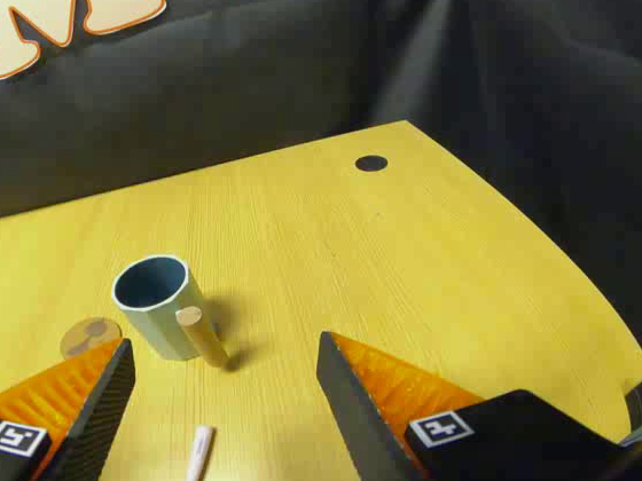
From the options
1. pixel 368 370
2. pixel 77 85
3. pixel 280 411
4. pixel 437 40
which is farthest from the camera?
pixel 437 40

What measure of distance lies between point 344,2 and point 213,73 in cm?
30.1

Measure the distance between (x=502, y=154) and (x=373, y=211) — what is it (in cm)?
48.8

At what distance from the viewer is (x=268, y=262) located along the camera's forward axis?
1.372 ft

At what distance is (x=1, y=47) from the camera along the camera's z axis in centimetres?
37.3

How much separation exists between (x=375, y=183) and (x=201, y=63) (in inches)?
15.11

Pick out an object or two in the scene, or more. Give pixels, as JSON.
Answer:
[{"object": "cup", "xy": [159, 305]}]

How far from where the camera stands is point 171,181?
2.030ft

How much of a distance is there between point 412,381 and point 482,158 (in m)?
0.825

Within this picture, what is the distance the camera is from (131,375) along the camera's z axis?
0.413 feet

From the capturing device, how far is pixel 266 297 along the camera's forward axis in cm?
37.8

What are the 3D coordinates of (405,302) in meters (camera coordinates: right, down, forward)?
(0.083, 0.069, 0.346)

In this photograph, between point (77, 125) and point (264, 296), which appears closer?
point (264, 296)

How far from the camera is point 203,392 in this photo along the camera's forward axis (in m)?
0.292

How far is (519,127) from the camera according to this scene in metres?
0.671

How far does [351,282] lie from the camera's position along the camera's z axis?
1.241ft

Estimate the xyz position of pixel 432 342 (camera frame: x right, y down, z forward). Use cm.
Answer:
(10.3, 10.4, 30.6)

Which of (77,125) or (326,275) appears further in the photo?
(77,125)
